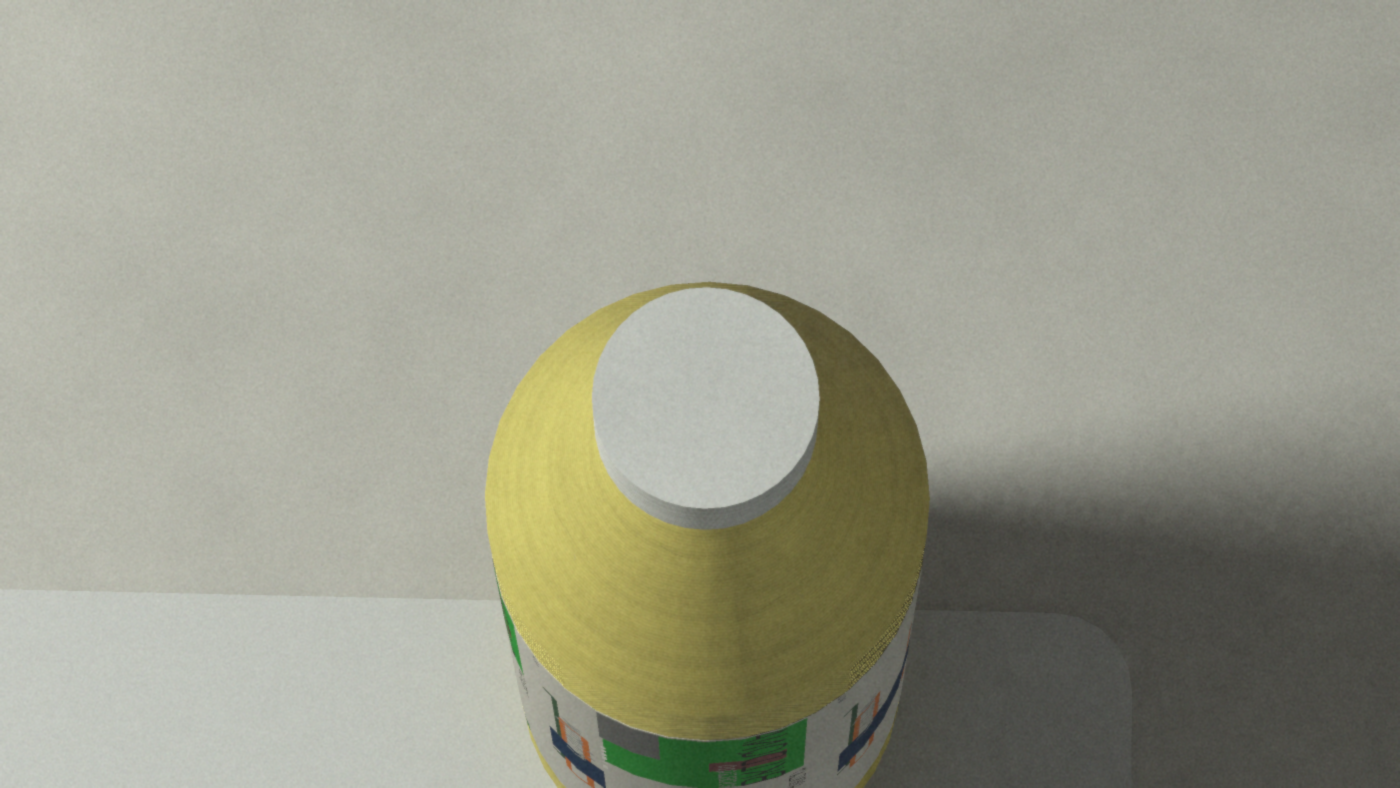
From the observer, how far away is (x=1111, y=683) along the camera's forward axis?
902 mm

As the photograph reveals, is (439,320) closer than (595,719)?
No

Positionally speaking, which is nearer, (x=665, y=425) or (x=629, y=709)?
(x=665, y=425)

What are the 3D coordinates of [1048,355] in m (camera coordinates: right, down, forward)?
(0.059, -0.007, 0.917)

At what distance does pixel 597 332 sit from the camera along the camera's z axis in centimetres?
76.5

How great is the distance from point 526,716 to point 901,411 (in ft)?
0.431

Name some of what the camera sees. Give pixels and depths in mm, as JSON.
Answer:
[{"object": "bottle", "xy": [708, 544], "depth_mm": 733}]

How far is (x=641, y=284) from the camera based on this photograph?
0.920m

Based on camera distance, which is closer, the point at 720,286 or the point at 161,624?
the point at 720,286

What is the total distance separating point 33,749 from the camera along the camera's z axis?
0.901 m

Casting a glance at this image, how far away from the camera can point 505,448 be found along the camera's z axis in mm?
767

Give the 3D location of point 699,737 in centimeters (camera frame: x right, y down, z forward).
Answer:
(0.0, 5.0, 78.0)

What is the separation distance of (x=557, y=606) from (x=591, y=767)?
85 mm

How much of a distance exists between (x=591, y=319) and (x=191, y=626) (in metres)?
0.157

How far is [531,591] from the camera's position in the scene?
762 mm

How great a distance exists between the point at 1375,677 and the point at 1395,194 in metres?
0.084

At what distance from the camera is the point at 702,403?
0.713 meters

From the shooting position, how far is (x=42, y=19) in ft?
3.058
